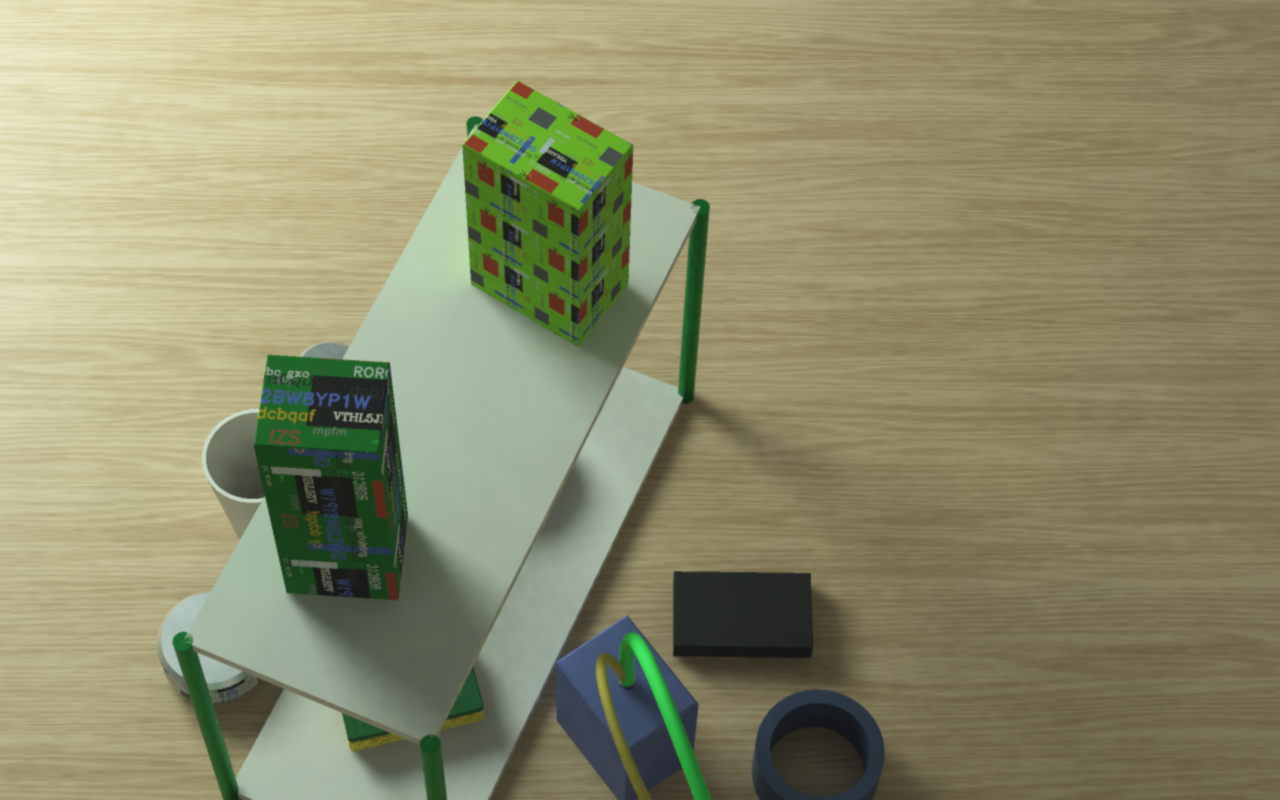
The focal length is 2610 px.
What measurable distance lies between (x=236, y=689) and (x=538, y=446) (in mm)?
362

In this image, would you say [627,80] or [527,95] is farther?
[627,80]

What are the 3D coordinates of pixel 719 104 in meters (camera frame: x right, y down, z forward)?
(0.071, -0.264, 2.329)

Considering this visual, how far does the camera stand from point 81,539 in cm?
210.3

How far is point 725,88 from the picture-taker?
2.338 metres

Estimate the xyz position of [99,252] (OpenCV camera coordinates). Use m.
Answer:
(-0.463, -0.126, 2.237)

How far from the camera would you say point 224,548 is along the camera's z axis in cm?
210.2

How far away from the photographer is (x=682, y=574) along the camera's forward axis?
207.8 cm

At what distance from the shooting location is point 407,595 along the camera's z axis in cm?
177.1

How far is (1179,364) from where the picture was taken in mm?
2207

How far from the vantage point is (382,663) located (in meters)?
1.746

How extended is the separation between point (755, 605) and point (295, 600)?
442mm

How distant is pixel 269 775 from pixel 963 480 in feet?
2.005

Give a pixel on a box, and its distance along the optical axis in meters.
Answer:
(742, 614), 2.062 meters

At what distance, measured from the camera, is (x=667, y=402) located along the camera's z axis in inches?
85.28

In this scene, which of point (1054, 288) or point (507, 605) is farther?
point (1054, 288)

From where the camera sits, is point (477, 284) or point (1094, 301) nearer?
point (477, 284)

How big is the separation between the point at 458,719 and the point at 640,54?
67.1 centimetres
